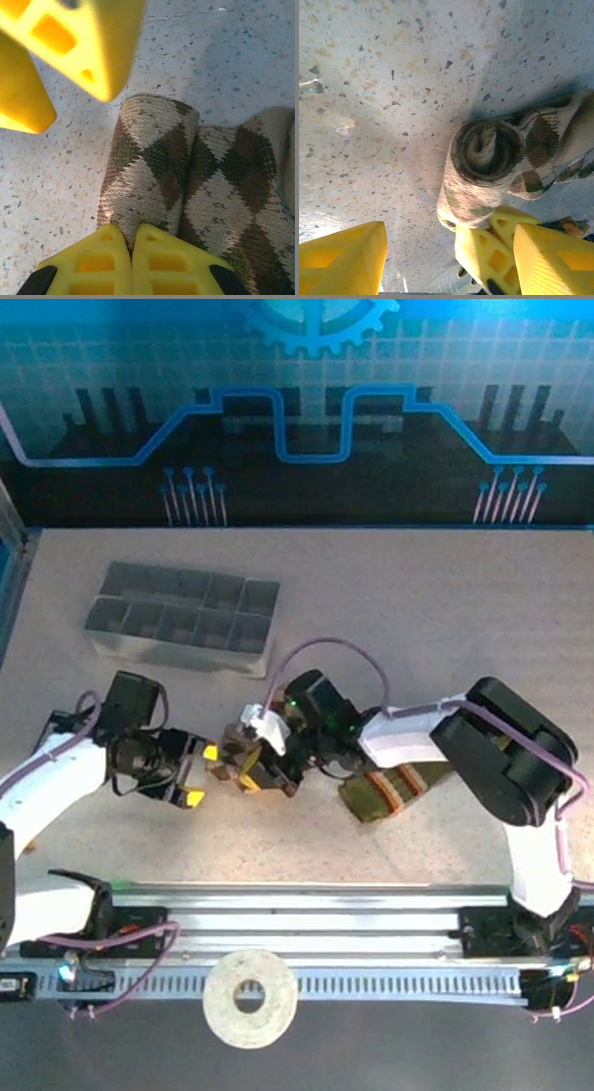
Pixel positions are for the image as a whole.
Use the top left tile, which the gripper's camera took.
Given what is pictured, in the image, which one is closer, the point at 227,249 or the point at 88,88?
the point at 88,88

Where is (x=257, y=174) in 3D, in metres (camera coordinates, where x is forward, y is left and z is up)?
(0.099, -0.043, -0.011)

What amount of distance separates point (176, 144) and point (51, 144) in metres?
0.094

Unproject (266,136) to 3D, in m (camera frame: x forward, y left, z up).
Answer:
(0.101, -0.049, 0.005)

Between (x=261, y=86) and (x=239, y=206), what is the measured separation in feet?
0.213

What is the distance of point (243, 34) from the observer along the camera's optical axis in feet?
0.469

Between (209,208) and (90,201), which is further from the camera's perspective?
(90,201)

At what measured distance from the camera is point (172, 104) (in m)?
0.105

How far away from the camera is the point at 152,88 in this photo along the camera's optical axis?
14.8cm

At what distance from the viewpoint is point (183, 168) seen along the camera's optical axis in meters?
0.103

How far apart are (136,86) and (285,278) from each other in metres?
0.120

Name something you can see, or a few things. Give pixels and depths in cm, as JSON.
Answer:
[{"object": "tight cylinder", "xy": [144, 167], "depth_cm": 9.3}]

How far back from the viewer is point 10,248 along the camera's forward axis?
13.3cm

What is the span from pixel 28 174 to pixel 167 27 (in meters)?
0.136

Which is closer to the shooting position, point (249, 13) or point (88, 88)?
point (88, 88)

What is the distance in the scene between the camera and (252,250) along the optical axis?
8.9 centimetres

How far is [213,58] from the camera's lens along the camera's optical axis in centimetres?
14.3

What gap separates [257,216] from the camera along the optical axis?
93 mm
